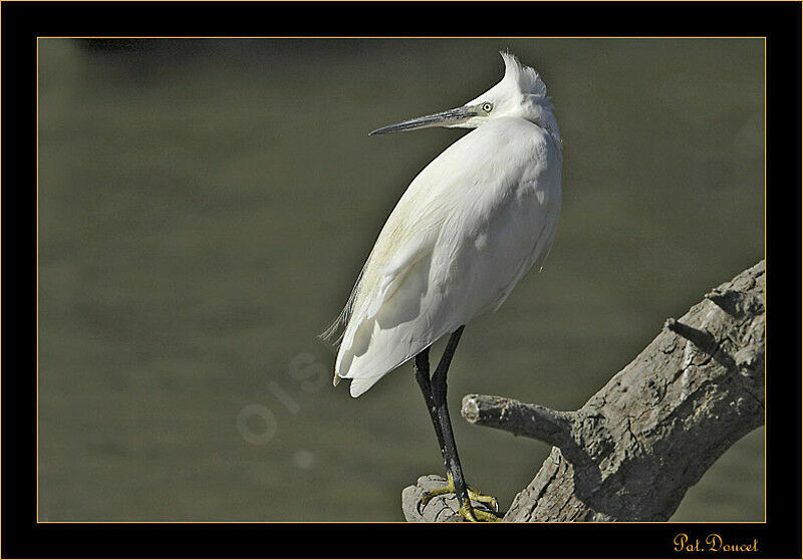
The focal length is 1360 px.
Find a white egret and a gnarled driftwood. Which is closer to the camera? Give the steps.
White egret: pixel (455, 245), depth ~ 122.6 cm
Gnarled driftwood: pixel (637, 420), depth ~ 109.7 cm
Depths: 109.7 < 122.6
Closer to the camera: gnarled driftwood
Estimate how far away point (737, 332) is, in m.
1.06
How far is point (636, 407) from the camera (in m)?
1.10
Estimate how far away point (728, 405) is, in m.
1.08
